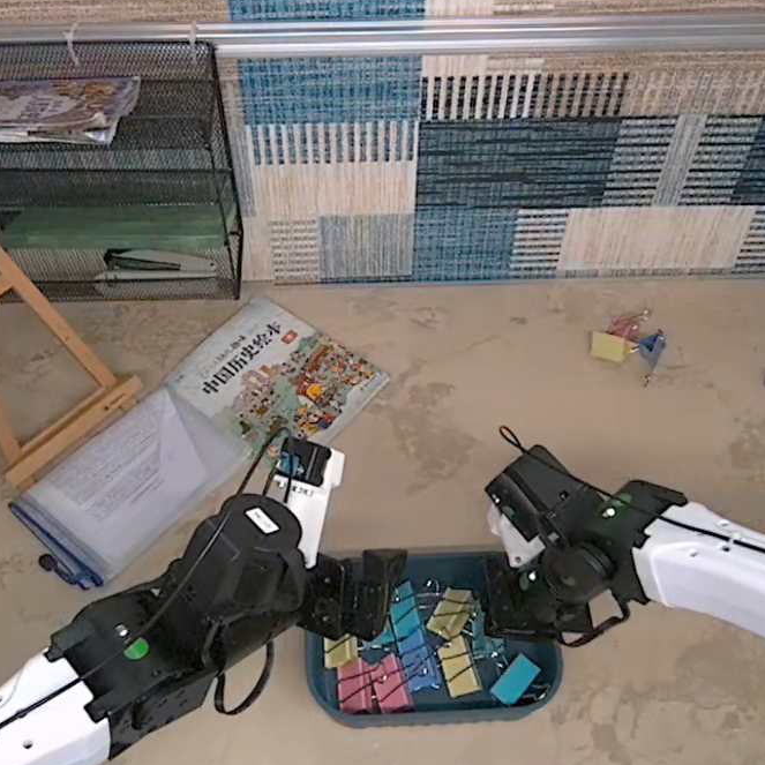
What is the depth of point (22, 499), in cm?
100.6
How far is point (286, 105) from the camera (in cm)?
104.4
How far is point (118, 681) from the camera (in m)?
0.524
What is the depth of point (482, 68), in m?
1.011
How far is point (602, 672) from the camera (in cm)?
88.8
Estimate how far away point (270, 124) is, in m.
1.065
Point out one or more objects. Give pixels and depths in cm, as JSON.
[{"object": "clear mesh document pouch", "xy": [114, 504], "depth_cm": 100.5}, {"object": "magazine on rack top", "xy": [88, 110], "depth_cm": 88.4}, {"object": "black stapler on shelf", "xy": [119, 259], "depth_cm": 112.4}, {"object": "black mesh shelf rack", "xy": [148, 211], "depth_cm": 110.3}, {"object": "wooden tabletop easel", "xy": [23, 469], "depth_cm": 99.2}]
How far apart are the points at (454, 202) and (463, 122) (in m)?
0.121
